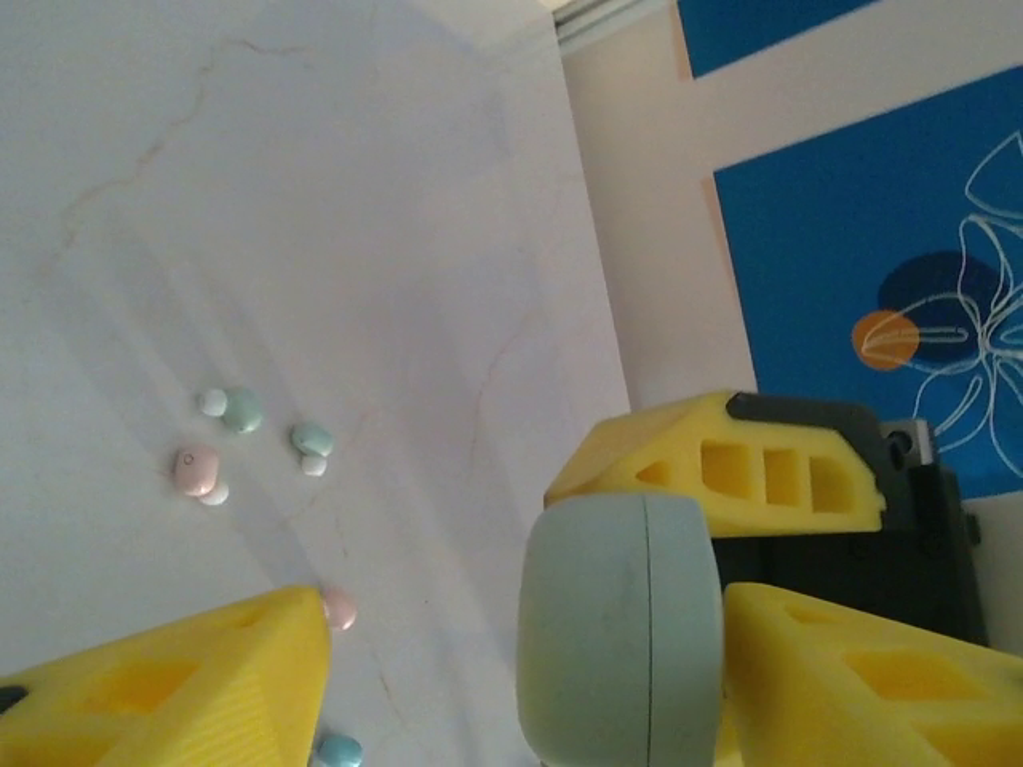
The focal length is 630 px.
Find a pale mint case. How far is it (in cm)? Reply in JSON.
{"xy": [619, 600], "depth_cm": 8.4}
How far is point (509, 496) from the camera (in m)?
0.469
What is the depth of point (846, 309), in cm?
66.4
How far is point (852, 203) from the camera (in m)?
0.656
